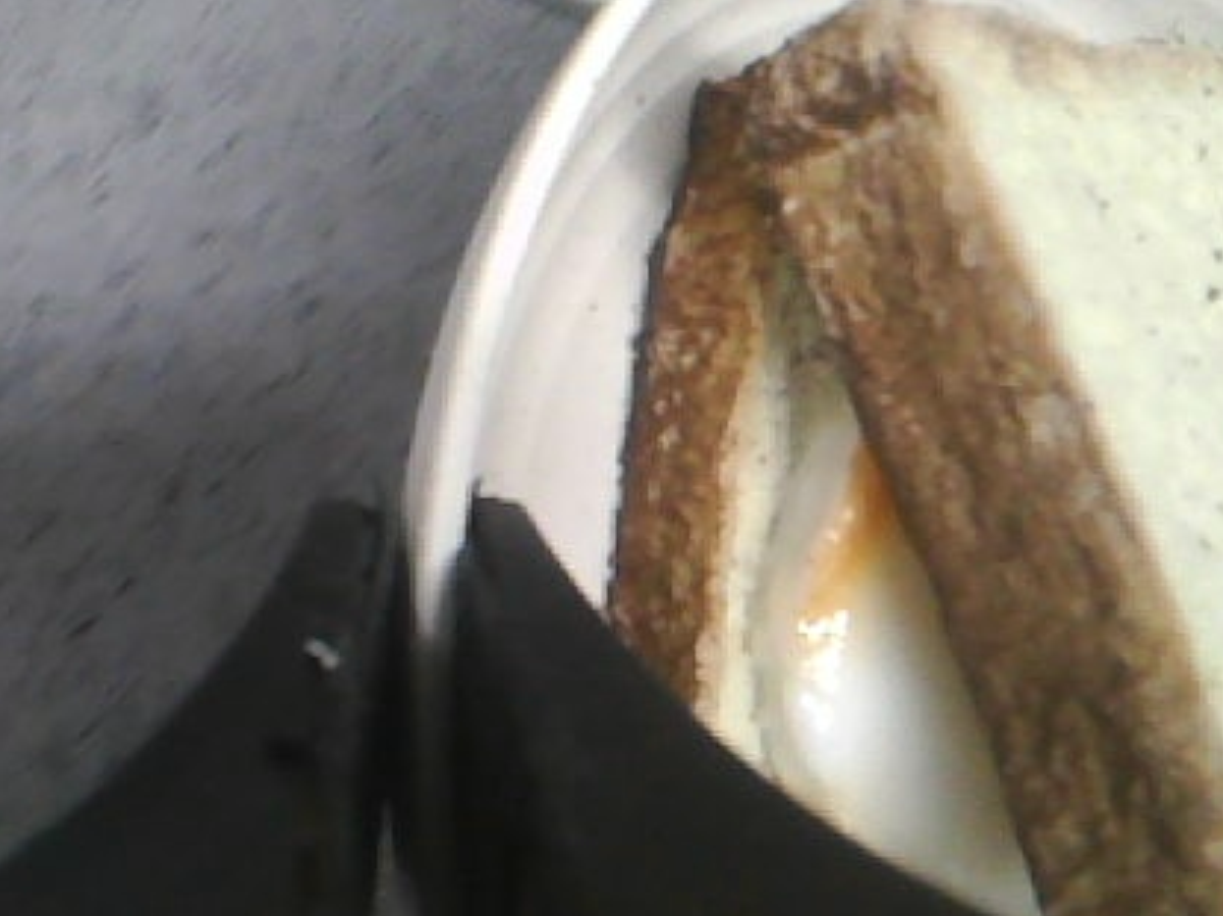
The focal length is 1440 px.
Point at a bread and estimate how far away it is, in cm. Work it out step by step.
Pixel: (1074, 260)
Edges: (1025, 25), (1025, 849)
Size in the image = 849 − 25 = 824 px
Actual size ≈ 8.1 cm
Depth = focal length × actual size ÷ size in the image = 1440 × 8.1 ÷ 824 = 14.2 cm
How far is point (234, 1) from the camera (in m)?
0.243
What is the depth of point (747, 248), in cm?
15.2
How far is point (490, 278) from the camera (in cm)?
11.5
